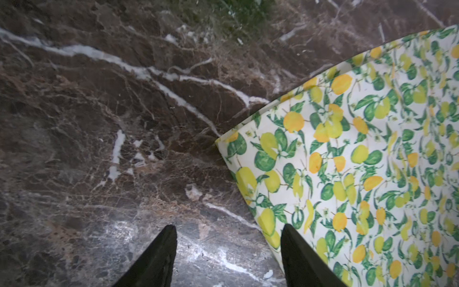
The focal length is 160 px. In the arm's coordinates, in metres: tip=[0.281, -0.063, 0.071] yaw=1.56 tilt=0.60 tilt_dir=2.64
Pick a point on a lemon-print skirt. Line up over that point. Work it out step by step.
Lemon-print skirt: pixel (341, 160)
Spot straight below the gripper: (207, 202)
Error right in the image: about 0.166 m
Error up in the image: about 0.035 m
Image right, in the arm's axes = (cos(yaw), sin(yaw)) = (cos(1.56), sin(1.56)) = (0.011, 1.000)
Image up, in the arm's axes = (-sin(yaw), cos(yaw)) = (-1.000, 0.011)
Move = error right * image right + error up * image up = 0.166 * (0.011, 1.000) + 0.035 * (-1.000, 0.011) = (-0.033, 0.166) m
Target = tip + move = (0.281, -0.063) + (-0.033, 0.166) = (0.248, 0.103) m
Length of the move = sqrt((-0.033)^2 + 0.166^2) = 0.169 m
Lined up already (within 0.02 m)? 0.169 >= 0.02, so no
